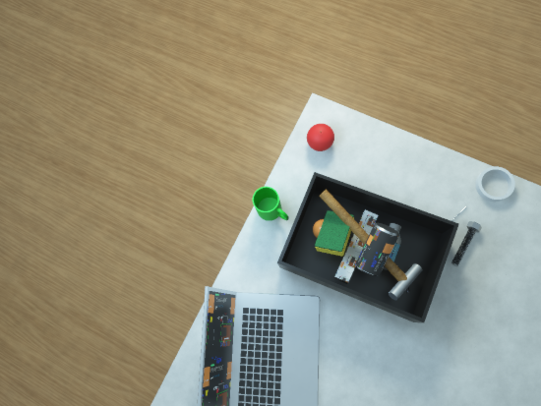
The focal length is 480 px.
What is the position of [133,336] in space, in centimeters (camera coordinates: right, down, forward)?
(-56.3, 55.0, 192.6)

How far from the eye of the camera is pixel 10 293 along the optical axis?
6.596 feet

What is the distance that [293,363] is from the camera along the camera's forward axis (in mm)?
1268

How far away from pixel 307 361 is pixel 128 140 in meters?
1.34

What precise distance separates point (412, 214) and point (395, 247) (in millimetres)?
95

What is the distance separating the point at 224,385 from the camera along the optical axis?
1.22 m

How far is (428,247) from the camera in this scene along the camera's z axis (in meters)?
1.32

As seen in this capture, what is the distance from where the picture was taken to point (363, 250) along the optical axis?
123.0 cm

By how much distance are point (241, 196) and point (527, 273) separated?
110.5 centimetres

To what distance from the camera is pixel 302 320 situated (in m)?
1.29

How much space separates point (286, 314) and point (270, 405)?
0.783 feet

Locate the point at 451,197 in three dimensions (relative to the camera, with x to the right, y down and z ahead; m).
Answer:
(0.497, -0.015, 1.350)

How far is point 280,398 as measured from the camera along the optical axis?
1.25 metres

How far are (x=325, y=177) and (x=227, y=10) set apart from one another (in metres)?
1.32

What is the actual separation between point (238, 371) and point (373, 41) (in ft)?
5.06

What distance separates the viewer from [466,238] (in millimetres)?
1298

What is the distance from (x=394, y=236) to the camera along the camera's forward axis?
1.19 meters

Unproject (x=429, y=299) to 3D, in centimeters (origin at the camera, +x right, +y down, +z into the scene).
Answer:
(38.2, 23.3, 117.6)
